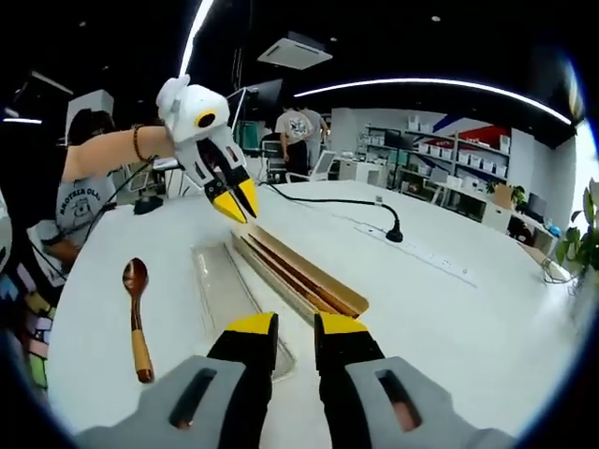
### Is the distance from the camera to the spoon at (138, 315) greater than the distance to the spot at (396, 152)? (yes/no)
No.

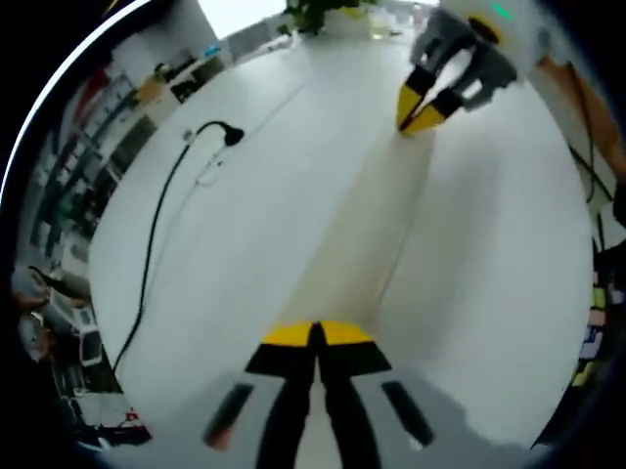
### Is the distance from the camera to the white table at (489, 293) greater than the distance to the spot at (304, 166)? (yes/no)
No.

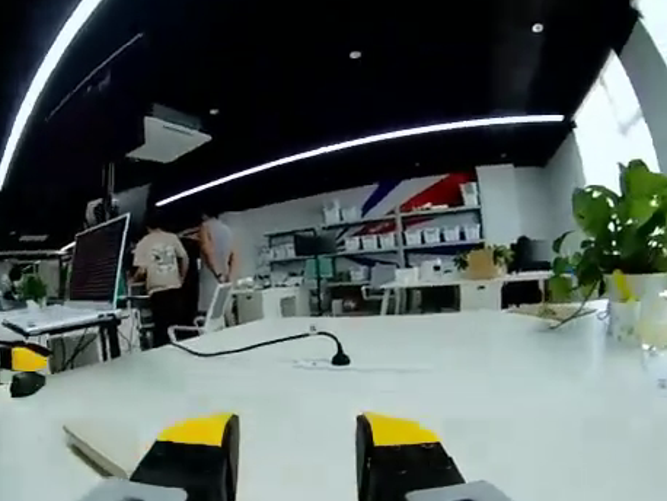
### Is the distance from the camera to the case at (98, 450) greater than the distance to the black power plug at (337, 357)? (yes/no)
No.

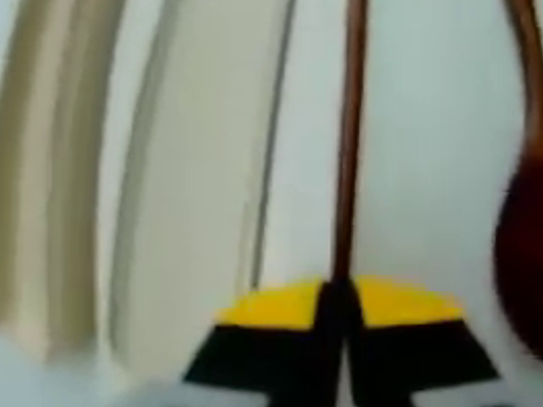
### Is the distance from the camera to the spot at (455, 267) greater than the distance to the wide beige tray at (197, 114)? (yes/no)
No.

